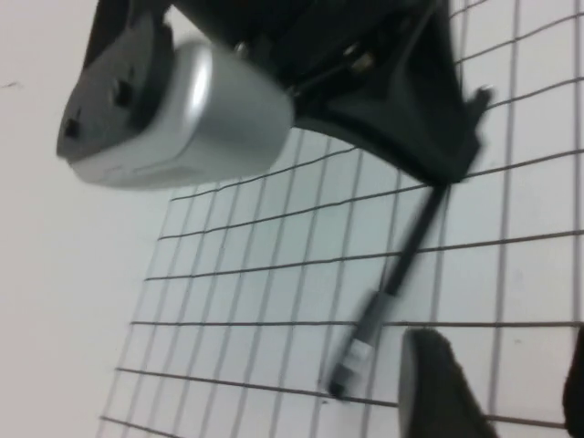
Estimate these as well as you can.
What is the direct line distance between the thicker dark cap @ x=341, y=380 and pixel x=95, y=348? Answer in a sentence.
It's about 0.298 m.
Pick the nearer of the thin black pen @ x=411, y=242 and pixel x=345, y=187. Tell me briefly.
Should be the thin black pen @ x=411, y=242.
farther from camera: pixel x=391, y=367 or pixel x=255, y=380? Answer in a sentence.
That would be pixel x=255, y=380.
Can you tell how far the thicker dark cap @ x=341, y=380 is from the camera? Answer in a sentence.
The thicker dark cap @ x=341, y=380 sits about 0.348 m away.
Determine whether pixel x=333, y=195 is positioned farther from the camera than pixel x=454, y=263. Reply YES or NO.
YES
